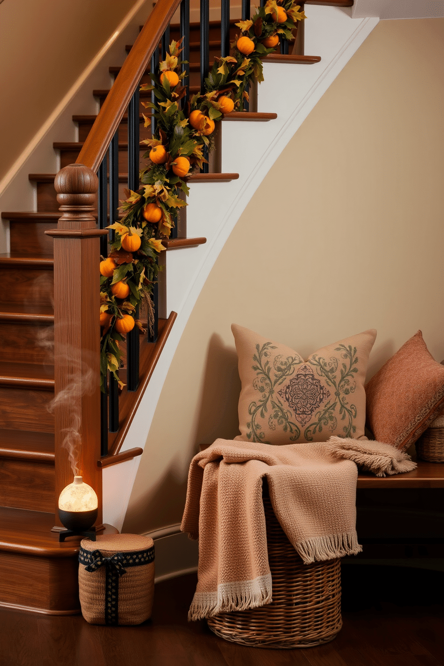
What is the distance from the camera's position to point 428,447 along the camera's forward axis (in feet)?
7.98

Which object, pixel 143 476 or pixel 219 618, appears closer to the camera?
pixel 219 618

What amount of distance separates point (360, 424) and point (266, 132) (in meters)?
1.20

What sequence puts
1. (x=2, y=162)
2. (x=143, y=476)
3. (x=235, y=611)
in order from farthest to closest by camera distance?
(x=2, y=162), (x=143, y=476), (x=235, y=611)

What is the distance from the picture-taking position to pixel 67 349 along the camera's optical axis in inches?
80.8

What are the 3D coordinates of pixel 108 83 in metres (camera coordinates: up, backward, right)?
(1.48, -3.93, -0.68)

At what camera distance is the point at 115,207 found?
2227 mm

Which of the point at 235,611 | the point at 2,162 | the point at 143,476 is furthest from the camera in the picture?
the point at 2,162

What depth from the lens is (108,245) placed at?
7.34ft

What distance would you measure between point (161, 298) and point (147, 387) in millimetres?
329

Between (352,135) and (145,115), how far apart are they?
897mm

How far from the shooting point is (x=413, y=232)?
279cm

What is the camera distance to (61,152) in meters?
3.62

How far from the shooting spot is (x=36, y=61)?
335 centimetres

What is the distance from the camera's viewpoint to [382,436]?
241 centimetres

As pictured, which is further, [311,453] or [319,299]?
[319,299]

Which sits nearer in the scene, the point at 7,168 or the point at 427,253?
the point at 427,253

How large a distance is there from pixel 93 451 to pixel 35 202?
1.84 meters

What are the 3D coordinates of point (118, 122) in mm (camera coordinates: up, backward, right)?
(694, -2186, -340)

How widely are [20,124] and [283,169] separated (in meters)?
1.49

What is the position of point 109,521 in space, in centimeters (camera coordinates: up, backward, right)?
(-65, -227, -39)

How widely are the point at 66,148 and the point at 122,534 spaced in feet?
7.38

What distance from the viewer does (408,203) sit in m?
2.78
